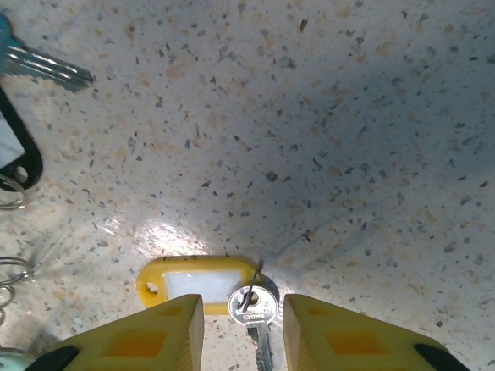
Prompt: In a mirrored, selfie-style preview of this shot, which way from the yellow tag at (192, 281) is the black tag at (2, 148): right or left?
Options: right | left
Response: right

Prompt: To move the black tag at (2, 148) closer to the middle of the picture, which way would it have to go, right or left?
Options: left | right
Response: right

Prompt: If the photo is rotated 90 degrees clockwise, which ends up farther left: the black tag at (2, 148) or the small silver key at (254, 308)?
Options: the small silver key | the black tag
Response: the small silver key

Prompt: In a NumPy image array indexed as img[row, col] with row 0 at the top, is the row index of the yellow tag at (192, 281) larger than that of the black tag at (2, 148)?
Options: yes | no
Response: yes

